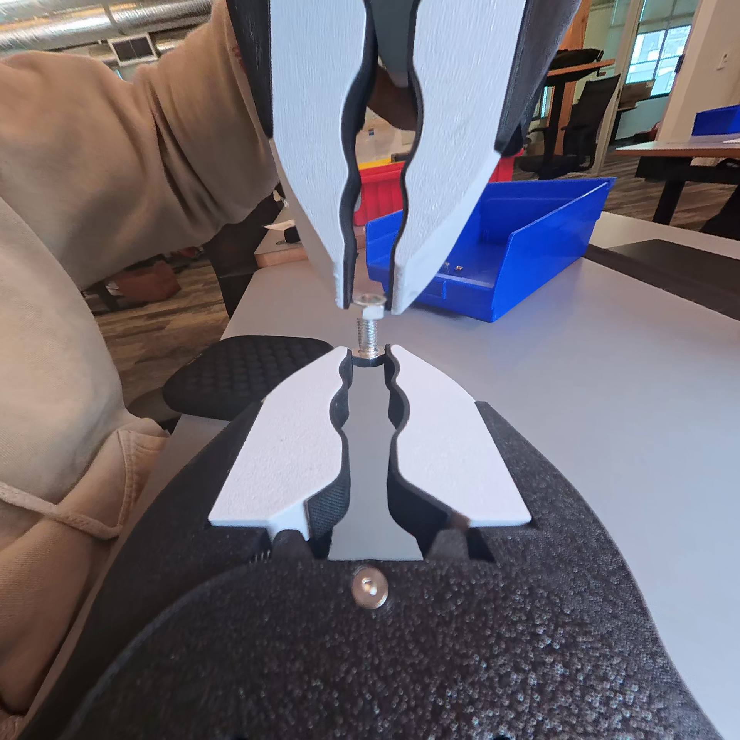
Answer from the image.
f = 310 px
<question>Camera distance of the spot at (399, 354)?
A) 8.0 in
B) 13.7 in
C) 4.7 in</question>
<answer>C) 4.7 in</answer>
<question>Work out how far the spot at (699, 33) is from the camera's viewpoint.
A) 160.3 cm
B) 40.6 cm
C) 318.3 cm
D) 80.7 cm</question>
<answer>C) 318.3 cm</answer>
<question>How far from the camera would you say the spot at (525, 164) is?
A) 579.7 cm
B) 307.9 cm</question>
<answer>B) 307.9 cm</answer>
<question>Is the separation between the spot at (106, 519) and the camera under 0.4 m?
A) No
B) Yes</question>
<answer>B) Yes</answer>
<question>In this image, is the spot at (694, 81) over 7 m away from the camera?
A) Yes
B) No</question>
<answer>B) No</answer>
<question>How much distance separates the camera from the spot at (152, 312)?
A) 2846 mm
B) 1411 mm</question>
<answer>A) 2846 mm</answer>
